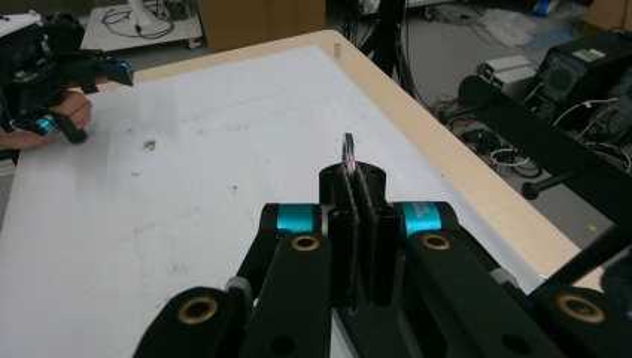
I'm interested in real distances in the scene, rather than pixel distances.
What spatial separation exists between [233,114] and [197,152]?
9.3 cm

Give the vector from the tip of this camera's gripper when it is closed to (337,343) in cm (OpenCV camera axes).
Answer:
(1.0, 13.8, 17.1)

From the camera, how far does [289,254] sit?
66 mm

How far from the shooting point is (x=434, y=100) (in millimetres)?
1655

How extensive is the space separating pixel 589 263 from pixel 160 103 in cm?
56.0

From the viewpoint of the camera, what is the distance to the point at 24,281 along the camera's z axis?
324 mm

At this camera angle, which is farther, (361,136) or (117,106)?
(117,106)

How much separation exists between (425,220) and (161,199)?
37.8 centimetres

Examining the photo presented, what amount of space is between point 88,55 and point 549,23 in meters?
2.74

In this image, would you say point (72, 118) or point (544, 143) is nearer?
point (544, 143)

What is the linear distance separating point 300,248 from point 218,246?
30.4 centimetres

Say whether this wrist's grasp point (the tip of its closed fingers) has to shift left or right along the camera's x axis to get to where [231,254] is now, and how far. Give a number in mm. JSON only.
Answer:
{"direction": "left", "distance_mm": 98}

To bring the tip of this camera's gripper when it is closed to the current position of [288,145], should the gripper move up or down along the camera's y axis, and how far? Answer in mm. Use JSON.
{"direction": "up", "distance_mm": 52}

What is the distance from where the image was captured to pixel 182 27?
6.671 feet

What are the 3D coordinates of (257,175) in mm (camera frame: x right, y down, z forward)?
(-76, -4, 417)

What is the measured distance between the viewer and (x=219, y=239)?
0.35 metres

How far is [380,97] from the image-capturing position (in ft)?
1.83

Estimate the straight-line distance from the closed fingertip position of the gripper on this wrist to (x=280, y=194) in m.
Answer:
0.29

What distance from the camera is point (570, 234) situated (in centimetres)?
111.0

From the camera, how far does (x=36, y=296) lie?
0.31m

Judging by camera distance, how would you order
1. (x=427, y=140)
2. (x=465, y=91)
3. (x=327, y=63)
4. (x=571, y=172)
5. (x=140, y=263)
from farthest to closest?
1. (x=327, y=63)
2. (x=427, y=140)
3. (x=140, y=263)
4. (x=465, y=91)
5. (x=571, y=172)

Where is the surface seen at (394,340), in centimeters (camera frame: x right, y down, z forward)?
(6.8, 14.1, 28.0)

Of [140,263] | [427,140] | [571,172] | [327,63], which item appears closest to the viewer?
[571,172]

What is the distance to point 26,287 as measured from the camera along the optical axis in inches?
12.62

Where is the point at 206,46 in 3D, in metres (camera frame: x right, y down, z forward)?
(-0.680, -0.813, 1.998)

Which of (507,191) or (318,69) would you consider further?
(318,69)

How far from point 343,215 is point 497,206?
37.7 centimetres
